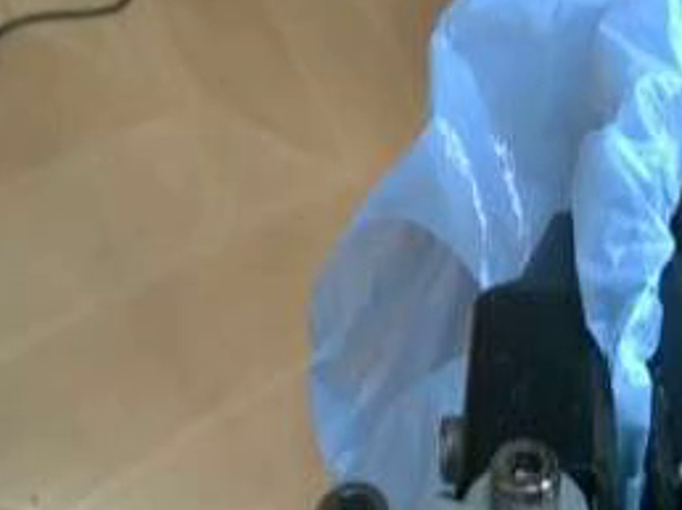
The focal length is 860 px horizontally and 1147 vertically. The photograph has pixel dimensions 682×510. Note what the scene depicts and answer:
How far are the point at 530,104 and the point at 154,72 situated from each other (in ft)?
3.280

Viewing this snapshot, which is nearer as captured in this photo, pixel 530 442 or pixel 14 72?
pixel 530 442

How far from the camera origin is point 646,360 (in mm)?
100

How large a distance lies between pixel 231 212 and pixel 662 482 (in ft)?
3.154

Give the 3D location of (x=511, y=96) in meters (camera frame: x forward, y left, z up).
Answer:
(0.131, -0.027, 0.019)

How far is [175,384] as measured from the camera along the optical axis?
0.947 m

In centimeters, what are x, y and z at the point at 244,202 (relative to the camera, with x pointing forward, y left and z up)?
(104.5, 10.5, 4.6)

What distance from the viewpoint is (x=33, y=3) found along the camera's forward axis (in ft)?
3.570

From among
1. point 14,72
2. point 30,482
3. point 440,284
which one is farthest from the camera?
point 14,72

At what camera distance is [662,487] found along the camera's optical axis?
0.290 feet

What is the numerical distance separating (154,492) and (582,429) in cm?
85.2

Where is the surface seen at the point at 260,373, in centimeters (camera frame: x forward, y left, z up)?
(96.8, 8.1, -9.7)

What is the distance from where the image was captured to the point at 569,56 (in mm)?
125

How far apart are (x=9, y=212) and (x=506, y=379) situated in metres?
0.953

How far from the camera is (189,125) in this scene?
3.504 feet

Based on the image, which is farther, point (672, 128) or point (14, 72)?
point (14, 72)

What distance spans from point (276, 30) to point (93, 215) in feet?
0.984

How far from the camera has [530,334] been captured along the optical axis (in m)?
0.102

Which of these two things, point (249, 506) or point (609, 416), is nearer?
point (609, 416)

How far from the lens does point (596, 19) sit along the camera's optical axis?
0.123 meters

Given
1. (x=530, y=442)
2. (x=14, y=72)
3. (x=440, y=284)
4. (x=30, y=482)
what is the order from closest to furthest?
(x=530, y=442)
(x=440, y=284)
(x=30, y=482)
(x=14, y=72)

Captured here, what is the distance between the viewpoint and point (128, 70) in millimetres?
1080

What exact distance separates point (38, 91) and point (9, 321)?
0.703 feet
